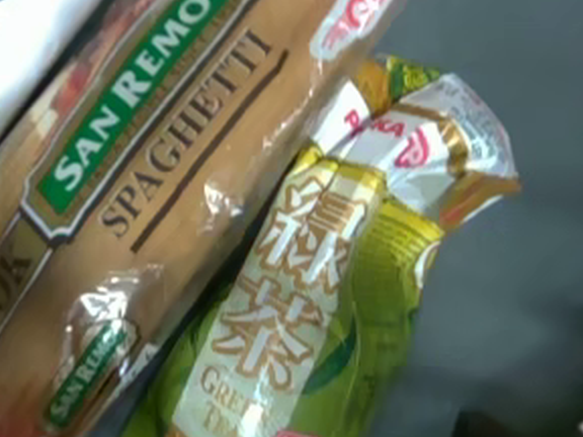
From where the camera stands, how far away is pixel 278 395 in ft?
0.483

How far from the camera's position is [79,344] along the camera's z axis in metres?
0.146

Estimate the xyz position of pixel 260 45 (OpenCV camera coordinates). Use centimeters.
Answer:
(-0.7, -3.8, 14.5)

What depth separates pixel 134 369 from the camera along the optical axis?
0.150 m

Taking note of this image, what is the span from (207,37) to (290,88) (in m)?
0.024

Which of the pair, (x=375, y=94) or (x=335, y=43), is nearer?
(x=335, y=43)

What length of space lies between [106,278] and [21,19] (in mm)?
77

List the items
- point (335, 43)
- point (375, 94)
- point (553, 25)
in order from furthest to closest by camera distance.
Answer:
point (553, 25) > point (375, 94) > point (335, 43)

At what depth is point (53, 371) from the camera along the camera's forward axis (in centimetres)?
14.6

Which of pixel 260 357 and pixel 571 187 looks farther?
pixel 571 187

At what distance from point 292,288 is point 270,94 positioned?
0.139 ft

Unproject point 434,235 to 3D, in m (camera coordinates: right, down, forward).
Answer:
(0.037, 0.005, 0.186)

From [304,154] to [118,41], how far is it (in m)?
0.055

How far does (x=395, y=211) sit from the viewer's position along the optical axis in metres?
0.165

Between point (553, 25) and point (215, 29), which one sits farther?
point (553, 25)

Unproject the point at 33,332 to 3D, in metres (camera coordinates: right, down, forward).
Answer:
(-0.061, 0.027, 0.150)

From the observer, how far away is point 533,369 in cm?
20.1

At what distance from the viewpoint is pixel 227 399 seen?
149 mm

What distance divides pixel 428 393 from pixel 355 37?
0.111m

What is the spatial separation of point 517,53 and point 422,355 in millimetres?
92

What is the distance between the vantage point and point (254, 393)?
14.7cm

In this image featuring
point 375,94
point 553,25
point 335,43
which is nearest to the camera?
point 335,43

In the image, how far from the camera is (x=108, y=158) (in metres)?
0.150
